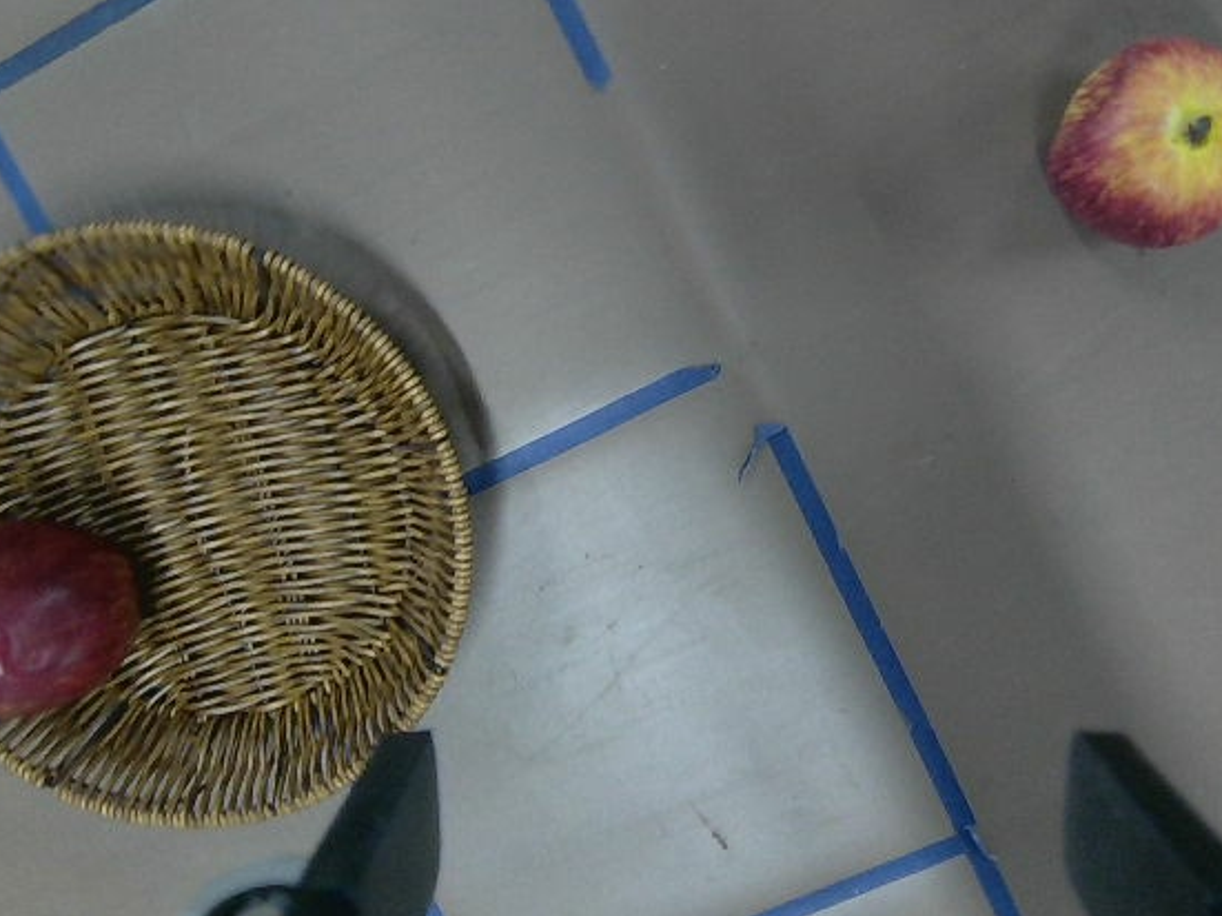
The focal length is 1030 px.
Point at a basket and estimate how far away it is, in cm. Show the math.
Location: (158, 389)
Opposite edges: (200, 231), (200, 823)
Size in pixels = 823 - 231 = 592 px
True size ~ 25.5 cm
Depth = focal length * true size / size in pixels = 1030 * 25.5 / 592 = 44.4 cm
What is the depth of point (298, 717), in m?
0.45
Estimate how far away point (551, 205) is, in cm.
43.7
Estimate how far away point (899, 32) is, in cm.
41.8
